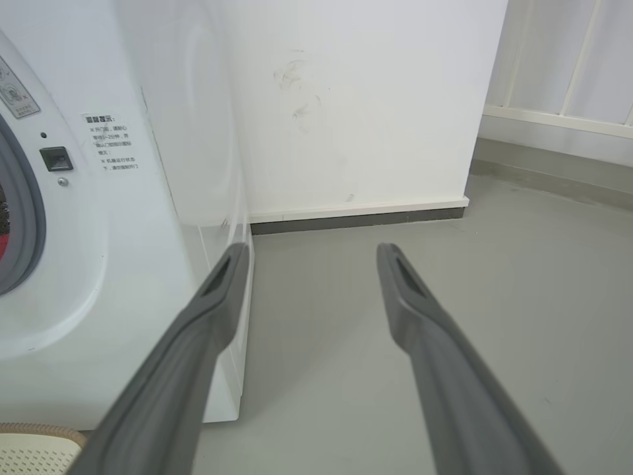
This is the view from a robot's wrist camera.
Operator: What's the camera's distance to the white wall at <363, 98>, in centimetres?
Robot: 84.3
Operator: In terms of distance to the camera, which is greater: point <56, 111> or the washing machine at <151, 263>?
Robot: washing machine at <151, 263>
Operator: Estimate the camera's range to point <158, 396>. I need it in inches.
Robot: 2.4
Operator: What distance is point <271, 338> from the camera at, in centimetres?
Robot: 71.3
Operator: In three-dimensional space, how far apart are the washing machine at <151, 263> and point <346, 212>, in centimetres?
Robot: 73.2
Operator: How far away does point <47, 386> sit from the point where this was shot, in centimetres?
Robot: 44.1
